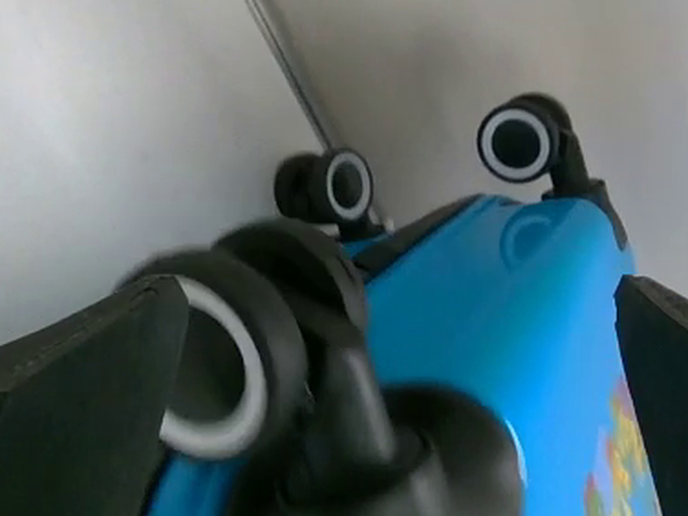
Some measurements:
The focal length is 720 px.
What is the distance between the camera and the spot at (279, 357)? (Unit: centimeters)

16.3 centimeters

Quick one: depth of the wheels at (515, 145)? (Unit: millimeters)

432 millimeters

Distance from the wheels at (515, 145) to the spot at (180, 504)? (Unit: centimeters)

30.7 centimeters

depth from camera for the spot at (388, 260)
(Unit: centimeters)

34.3 centimeters

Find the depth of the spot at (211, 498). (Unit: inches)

7.8 inches

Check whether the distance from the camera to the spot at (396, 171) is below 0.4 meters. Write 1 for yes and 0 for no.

0

